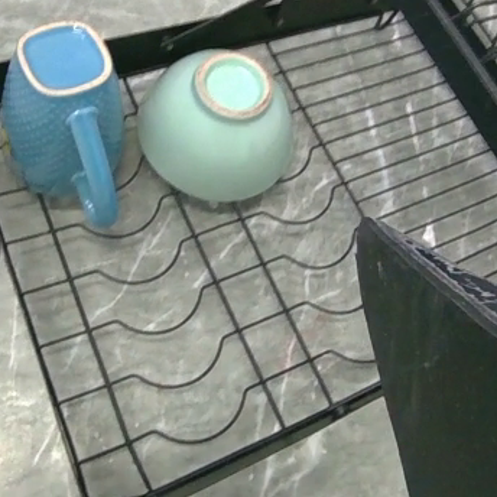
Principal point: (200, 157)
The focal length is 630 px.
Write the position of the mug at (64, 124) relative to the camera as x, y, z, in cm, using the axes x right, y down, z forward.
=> (-7.8, -1.9, 35.9)
